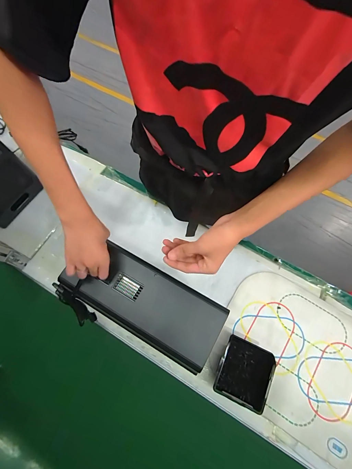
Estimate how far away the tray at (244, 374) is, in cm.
58.5
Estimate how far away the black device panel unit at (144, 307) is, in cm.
49.5
